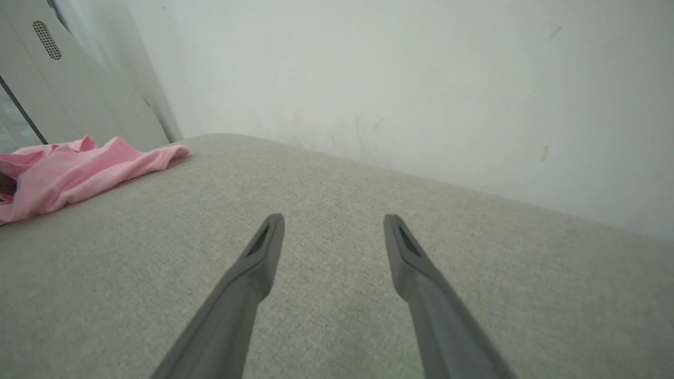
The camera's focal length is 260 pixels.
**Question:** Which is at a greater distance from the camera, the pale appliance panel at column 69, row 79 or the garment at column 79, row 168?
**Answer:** pale appliance panel

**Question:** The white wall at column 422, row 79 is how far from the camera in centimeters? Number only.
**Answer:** 34.4

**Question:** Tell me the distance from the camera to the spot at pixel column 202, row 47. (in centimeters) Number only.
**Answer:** 61.5

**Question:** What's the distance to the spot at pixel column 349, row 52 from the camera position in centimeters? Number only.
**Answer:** 39.0

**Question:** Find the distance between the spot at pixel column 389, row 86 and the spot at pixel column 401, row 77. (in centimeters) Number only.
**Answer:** 2.3

